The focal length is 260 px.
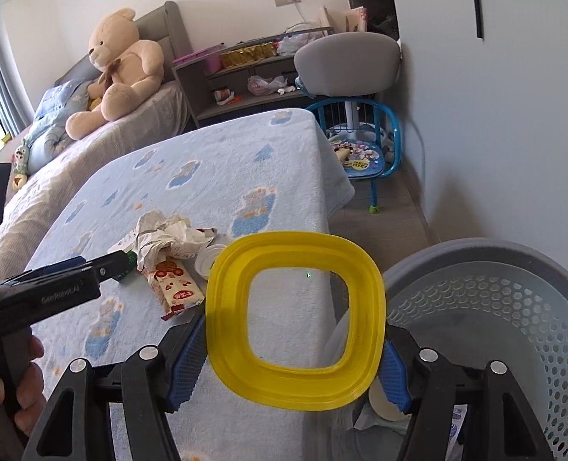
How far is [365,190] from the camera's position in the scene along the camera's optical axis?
0.974m

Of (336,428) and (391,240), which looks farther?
(391,240)

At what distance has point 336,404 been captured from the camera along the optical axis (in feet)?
0.275

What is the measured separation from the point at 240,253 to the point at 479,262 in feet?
0.652

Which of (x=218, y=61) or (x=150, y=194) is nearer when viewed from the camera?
(x=150, y=194)

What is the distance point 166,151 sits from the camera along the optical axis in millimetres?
555

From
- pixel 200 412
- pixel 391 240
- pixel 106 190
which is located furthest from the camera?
pixel 391 240

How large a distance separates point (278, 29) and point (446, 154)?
149.8 cm

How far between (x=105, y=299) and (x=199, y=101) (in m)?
1.309

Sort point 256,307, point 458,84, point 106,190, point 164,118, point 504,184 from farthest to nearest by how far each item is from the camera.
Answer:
point 164,118
point 106,190
point 458,84
point 504,184
point 256,307

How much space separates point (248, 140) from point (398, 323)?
1.296 feet

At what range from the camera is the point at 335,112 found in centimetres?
106.7

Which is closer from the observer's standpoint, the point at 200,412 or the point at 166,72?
the point at 200,412

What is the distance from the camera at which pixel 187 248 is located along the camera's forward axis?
0.230 meters

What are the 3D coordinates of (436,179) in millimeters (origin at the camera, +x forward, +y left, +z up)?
(648, -439, 148)

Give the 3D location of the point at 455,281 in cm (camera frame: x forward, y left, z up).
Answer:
(19.3, -15.3, -4.4)

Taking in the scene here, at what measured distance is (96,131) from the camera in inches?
39.68

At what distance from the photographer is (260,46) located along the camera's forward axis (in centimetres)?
136.5

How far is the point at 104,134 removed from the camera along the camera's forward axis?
85.8 centimetres

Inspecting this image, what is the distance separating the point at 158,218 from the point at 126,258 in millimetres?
81

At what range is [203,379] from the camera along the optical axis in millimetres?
174

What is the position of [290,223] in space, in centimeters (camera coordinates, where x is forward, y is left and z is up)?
(27.7, -0.7, 0.8)

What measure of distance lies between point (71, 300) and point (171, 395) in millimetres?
109
